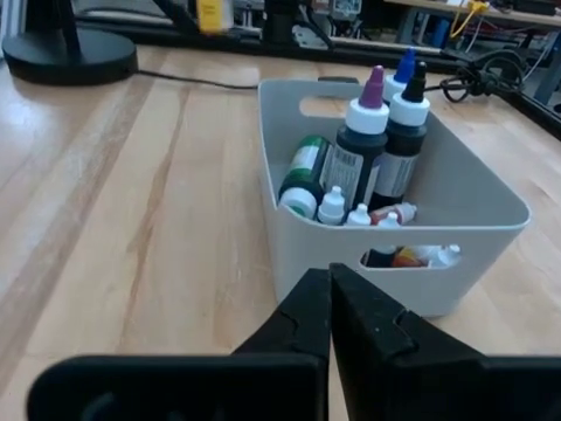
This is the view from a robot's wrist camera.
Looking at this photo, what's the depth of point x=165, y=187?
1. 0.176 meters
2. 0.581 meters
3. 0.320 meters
3
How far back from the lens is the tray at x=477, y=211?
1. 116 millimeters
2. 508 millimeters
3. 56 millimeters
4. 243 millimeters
4
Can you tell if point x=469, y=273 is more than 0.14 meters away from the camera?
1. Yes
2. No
1
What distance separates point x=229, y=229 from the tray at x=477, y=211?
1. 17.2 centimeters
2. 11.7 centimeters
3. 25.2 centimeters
1
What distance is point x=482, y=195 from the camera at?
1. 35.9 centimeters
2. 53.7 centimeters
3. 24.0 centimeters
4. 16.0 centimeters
3
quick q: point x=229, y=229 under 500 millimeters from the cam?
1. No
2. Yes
2
